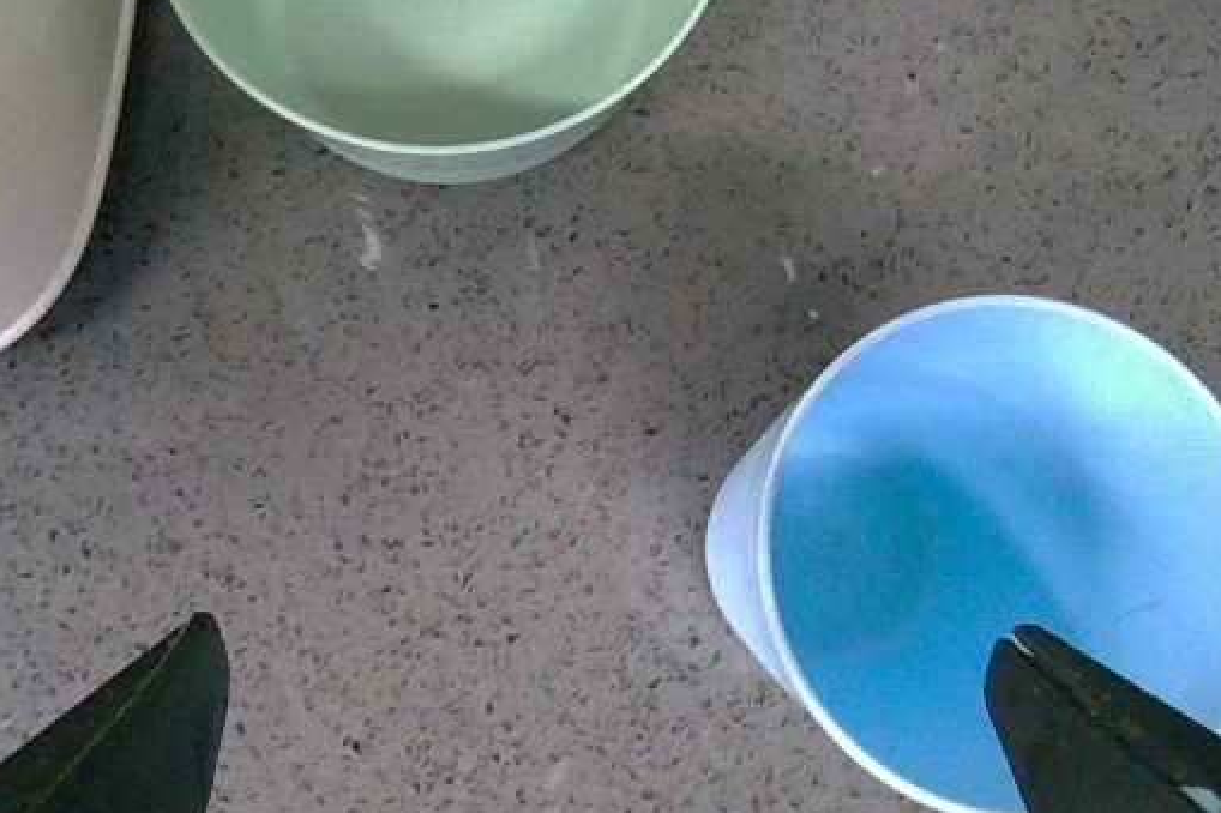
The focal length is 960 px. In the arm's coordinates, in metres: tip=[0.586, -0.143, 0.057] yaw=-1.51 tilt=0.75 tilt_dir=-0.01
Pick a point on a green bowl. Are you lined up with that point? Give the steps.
Green bowl: at (449, 17)
Where the gripper would land, going straight down: (509, 662)
Gap right in the image ≈ -0.019 m
Gap up in the image ≈ 0.147 m
Image right, in the arm's axes = (cos(yaw), sin(yaw)) = (cos(-1.51), sin(-1.51)) = (0.061, -0.998)
Image up, in the arm's axes = (-sin(yaw), cos(yaw)) = (0.998, 0.061)
Move = gap right × image right + gap up × image up = -0.019 × (0.061, -0.998) + 0.147 × (0.998, 0.061) = (0.146, 0.028) m
Target = tip + move = (0.586, -0.143) + (0.146, 0.028) = (0.732, -0.115) m
Distance to move = √(0.146² + 0.028²) = 0.149 m
Lined up (within 0.02 m)? 0.149 ≥ 0.02, so no
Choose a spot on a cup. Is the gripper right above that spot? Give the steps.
Cup: at (1143, 536)
Where the gripper would land, going straight down: (509, 662)
Gap right in the image ≈ 0.097 m
Gap up in the image ≈ 0.021 m
Image right, in the arm's axes = (cos(yaw), sin(yaw)) = (cos(-1.51), sin(-1.51)) = (0.061, -0.998)
Image up, in the arm's axes = (-sin(yaw), cos(yaw)) = (0.998, 0.061)
Move = gap right × image right + gap up × image up = 0.097 × (0.061, -0.998) + 0.021 × (0.998, 0.061) = (0.027, -0.096) m
Target = tip + move = (0.586, -0.143) + (0.027, -0.096) = (0.613, -0.239) m
Distance to move = √(0.027² + (-0.096)²) = 0.100 m
Lined up (within 0.02 m)? 0.100 ≥ 0.02, so no
